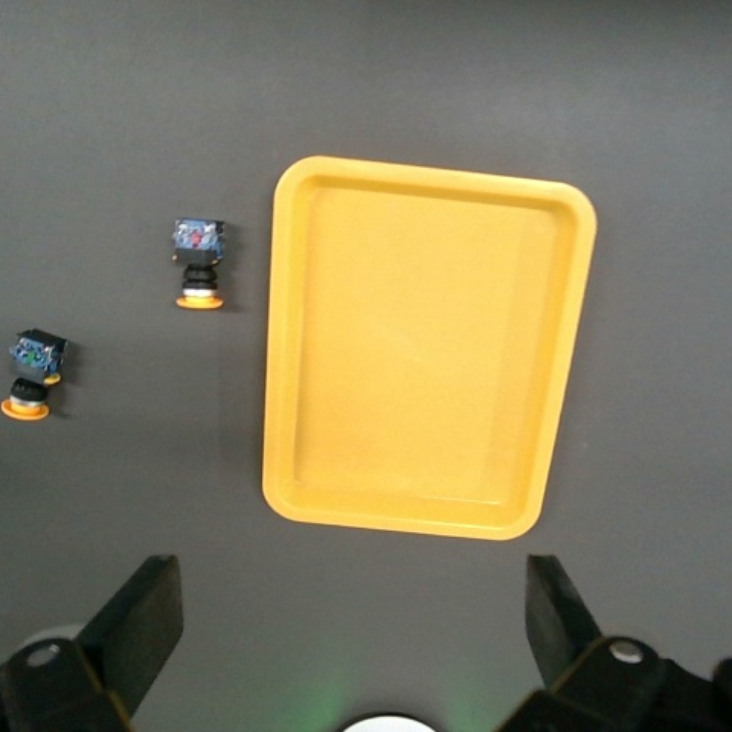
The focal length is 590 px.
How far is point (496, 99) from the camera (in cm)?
48.6
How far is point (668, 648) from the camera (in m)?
0.638
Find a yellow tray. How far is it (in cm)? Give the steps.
Position in the image: (429, 285)
Edge pixels: (403, 529), (439, 170)
Span in pixels = sqrt((439 - 403)^2 + (529 - 170)^2) = 361 px
Physical span ≈ 33.2 cm
Distance = focal length * physical span / span in pixels = 590 * 33.2 / 361 = 54.3 cm
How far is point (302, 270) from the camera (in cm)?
52.2
